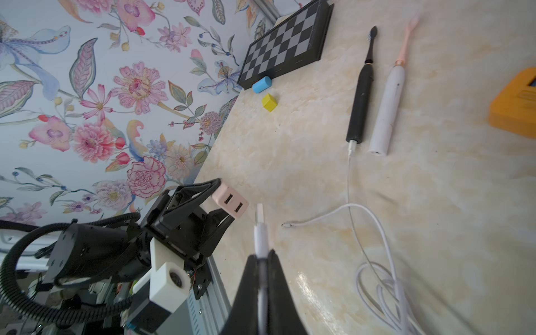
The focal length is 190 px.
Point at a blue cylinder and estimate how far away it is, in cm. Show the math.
Pixel: (263, 84)
Edge pixels: (253, 90), (270, 79)
Span in pixels = √((270 − 253)² + (90 − 79)²) = 20 px
Physical span ≈ 6.4 cm
Depth = focal length × physical span ÷ span in pixels = 190 × 6.4 ÷ 20 = 60.8 cm
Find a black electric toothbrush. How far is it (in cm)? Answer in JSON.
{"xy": [358, 116], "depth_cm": 30.5}
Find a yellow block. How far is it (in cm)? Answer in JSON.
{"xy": [268, 101], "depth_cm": 49.9}
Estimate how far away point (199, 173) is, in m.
0.744
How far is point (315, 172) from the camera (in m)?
0.355
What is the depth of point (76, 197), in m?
0.628
